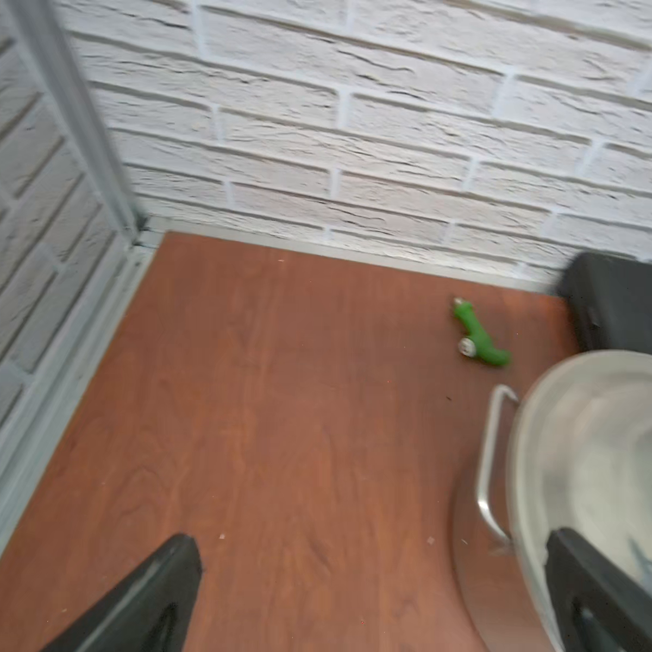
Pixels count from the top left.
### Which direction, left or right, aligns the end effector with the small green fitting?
Right

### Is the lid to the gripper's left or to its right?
Right

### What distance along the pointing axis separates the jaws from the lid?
Around 13.1 centimetres

